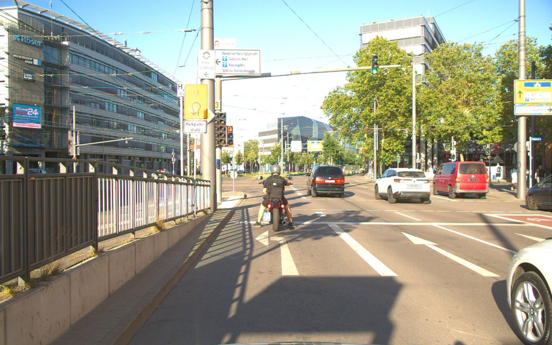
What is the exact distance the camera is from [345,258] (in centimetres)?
800

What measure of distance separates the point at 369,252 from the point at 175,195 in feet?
12.8

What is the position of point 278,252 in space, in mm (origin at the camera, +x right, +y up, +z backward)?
(-43, -1436, -8435)

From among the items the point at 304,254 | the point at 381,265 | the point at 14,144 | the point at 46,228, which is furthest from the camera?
the point at 14,144

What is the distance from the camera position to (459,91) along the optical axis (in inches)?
2664

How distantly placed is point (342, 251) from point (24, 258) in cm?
605

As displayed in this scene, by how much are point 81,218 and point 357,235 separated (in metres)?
7.30

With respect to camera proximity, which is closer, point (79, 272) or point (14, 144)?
point (79, 272)

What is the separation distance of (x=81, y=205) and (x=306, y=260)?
4.12 meters

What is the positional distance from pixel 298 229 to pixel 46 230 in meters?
8.14

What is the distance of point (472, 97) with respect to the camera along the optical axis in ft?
228

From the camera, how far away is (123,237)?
6477 mm

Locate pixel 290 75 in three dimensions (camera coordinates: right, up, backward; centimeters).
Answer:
(46, 400, -2058)

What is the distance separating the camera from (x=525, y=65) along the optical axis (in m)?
67.9

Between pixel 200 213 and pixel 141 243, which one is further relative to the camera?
pixel 200 213

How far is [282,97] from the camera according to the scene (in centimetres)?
3291

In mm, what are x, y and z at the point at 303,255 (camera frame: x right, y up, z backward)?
(403, -1456, -8243)

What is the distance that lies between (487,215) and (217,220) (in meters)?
9.43

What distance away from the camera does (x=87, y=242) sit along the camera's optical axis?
4734 millimetres

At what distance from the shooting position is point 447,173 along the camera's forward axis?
86.9ft

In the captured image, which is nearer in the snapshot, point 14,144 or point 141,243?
point 141,243

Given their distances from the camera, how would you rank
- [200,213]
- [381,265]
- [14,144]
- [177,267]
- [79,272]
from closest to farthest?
[79,272], [177,267], [381,265], [200,213], [14,144]

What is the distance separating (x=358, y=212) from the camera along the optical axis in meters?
16.5
